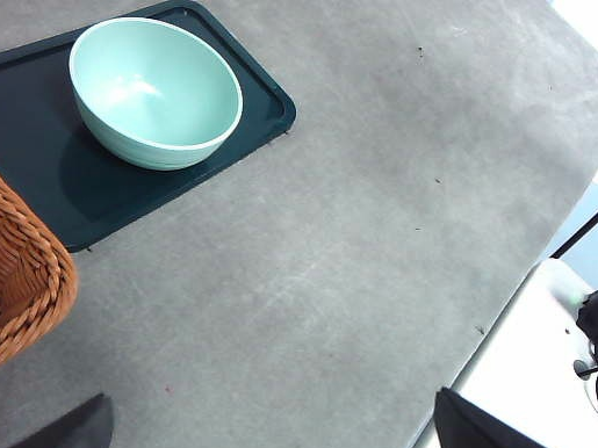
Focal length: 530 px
the pale teal ceramic bowl how wide Approximately 4.7 inches.
Which is at a greater distance from the camera, the basket or the pale teal ceramic bowl? The pale teal ceramic bowl.
Please estimate how far the pale teal ceramic bowl seen at (x=159, y=101) lies from the basket seen at (x=7, y=272). Approximately 7.9 inches.
